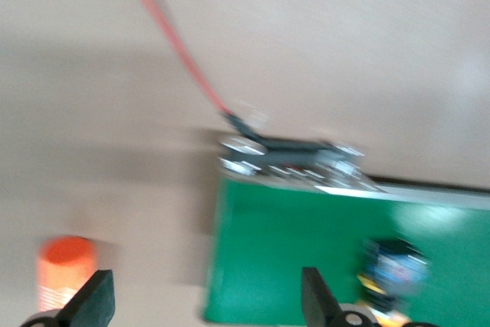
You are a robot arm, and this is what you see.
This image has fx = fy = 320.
The orange cylinder is positioned to the gripper's left.
Moving straight along its axis, the tool tip reaches the level of the orange cylinder after 130 mm.
